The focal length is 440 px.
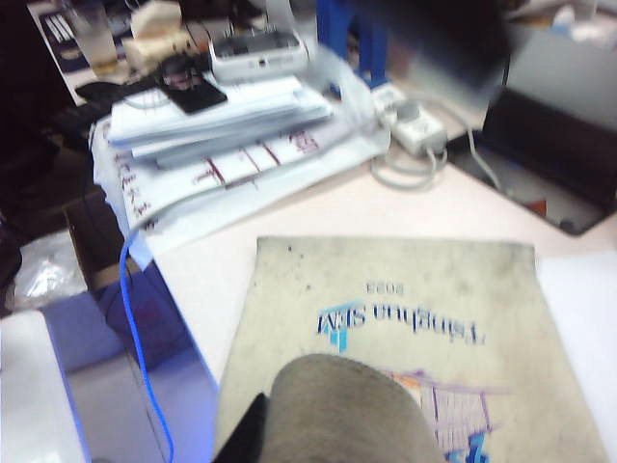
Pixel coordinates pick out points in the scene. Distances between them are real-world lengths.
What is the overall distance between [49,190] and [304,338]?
5.812ft

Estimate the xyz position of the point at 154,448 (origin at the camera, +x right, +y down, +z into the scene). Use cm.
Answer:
(-41.8, 57.1, 115.6)

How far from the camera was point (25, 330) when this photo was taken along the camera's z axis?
0.511 m

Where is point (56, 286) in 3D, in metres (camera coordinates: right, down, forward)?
(-0.703, 0.155, 1.202)

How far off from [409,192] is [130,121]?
46.4 centimetres

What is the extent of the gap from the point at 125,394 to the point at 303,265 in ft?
3.308

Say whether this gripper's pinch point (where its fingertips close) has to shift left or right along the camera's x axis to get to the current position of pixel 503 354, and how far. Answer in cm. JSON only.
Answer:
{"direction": "right", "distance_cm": 19.7}

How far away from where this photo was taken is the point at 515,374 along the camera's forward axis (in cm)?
42.1

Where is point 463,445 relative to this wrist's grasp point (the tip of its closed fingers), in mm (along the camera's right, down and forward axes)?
(136, 146, 280)

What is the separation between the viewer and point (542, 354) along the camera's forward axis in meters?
0.435

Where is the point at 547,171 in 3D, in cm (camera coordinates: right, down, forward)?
(35.0, -8.9, 66.2)

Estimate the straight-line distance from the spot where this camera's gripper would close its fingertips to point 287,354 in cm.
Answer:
37.3

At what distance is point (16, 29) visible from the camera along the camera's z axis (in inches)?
61.73

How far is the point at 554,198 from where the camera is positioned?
0.620 meters

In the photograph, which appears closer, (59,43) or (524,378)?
(524,378)

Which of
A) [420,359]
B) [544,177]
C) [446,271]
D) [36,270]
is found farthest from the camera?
[36,270]

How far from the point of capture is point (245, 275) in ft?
1.796

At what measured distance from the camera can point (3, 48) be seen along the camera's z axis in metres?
1.571

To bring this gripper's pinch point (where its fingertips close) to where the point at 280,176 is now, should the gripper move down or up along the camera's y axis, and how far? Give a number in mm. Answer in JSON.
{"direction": "up", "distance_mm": 121}

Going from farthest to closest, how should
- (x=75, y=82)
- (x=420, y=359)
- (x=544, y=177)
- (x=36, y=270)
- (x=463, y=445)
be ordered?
(x=36, y=270) > (x=75, y=82) > (x=544, y=177) > (x=420, y=359) > (x=463, y=445)

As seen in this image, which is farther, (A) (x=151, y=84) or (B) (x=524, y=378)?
(A) (x=151, y=84)

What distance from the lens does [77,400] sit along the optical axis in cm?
127.4

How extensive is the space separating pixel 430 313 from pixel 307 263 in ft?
0.520

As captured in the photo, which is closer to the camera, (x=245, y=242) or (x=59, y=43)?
(x=245, y=242)

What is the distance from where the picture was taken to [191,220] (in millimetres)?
626

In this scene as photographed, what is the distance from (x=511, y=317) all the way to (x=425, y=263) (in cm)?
10.8

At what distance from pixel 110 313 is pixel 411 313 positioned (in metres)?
0.978
